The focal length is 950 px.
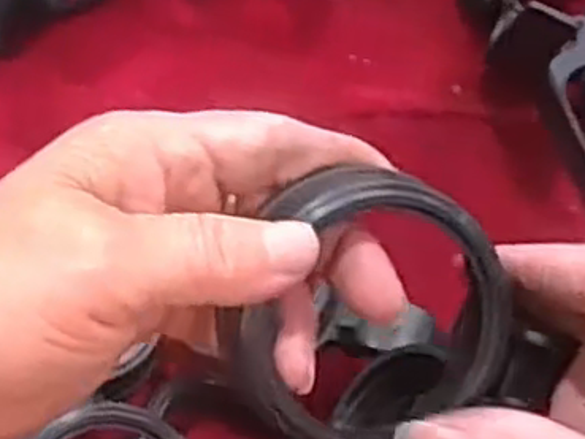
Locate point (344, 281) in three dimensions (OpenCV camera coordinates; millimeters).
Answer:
(12, 15, 239)

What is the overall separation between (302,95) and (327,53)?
2.4cm

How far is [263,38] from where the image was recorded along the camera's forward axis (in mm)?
448

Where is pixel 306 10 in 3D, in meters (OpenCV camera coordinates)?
(0.007, -0.099, 0.451)

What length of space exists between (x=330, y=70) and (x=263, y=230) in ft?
0.80

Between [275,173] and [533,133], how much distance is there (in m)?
0.23

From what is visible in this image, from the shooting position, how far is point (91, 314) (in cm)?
19.5

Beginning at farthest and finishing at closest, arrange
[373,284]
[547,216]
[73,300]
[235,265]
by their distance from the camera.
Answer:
[547,216], [373,284], [235,265], [73,300]

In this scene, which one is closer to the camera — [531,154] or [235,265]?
[235,265]

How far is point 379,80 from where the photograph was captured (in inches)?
17.79

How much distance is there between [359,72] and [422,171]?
0.06 meters

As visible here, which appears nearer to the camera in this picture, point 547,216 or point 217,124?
point 217,124

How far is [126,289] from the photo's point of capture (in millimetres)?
197

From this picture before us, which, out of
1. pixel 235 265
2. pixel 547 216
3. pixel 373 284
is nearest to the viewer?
pixel 235 265

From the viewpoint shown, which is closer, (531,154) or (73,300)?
(73,300)

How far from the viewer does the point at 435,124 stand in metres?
0.45

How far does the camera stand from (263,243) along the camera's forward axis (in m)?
0.22

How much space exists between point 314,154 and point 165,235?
0.184 feet

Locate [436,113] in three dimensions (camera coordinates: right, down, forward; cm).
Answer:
(6.5, -4.9, 45.0)

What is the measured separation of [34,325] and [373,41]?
0.975 feet

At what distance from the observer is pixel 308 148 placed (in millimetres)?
243

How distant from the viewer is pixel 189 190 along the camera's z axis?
226 millimetres

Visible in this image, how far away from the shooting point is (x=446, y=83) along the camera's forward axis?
0.45 m
